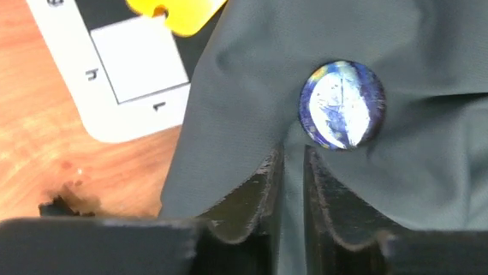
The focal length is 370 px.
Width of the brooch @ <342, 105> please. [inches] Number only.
1.6
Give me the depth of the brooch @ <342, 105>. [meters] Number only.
0.171
